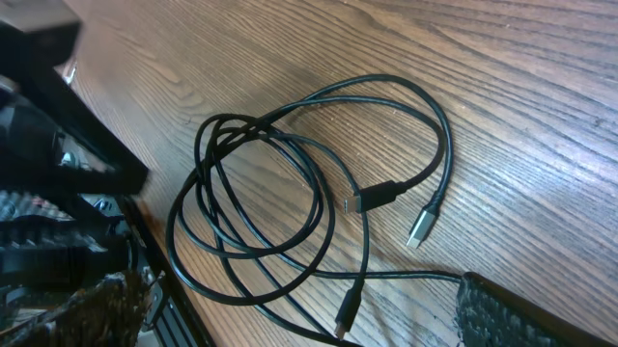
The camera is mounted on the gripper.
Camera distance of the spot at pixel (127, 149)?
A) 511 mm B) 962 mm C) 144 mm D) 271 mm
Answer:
C
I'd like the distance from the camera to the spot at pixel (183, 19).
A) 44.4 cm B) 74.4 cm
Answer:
A
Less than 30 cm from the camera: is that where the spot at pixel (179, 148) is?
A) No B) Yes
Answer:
A
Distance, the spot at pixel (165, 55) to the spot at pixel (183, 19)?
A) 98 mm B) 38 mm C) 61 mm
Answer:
C
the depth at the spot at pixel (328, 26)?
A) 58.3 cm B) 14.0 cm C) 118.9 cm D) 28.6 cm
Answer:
D
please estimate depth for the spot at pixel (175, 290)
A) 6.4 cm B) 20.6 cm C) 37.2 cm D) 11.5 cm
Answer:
C
